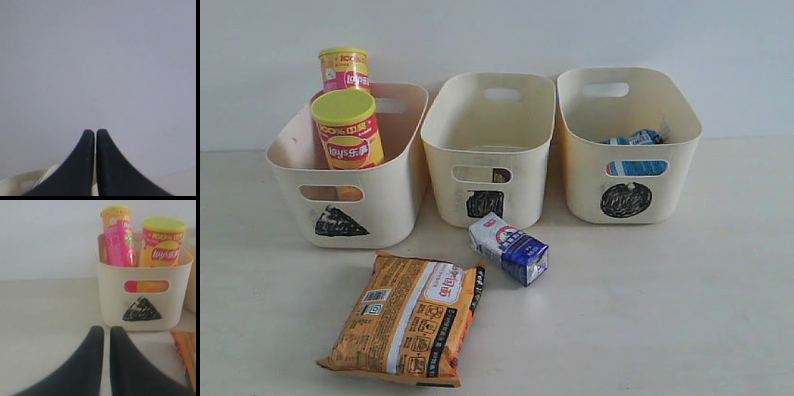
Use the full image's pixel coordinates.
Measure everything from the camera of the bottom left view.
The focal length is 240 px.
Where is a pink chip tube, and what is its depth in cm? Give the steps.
Location: (119, 236)
Edges: (106, 238), (132, 235)
Size in the image = √((132 − 106)² + (238 − 235)²) = 26 px
True size ≈ 6.1 cm
Depth = focal length × true size ÷ size in the image = 240 × 6.1 ÷ 26 = 56.3 cm
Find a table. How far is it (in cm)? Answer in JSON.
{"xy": [29, 327], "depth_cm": 49.9}
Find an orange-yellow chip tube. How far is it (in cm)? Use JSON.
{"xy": [160, 244], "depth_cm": 38.2}
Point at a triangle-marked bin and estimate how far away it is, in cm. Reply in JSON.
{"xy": [111, 298], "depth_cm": 43.9}
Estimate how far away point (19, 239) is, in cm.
64.1
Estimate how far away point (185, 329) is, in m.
0.480
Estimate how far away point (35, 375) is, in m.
0.384
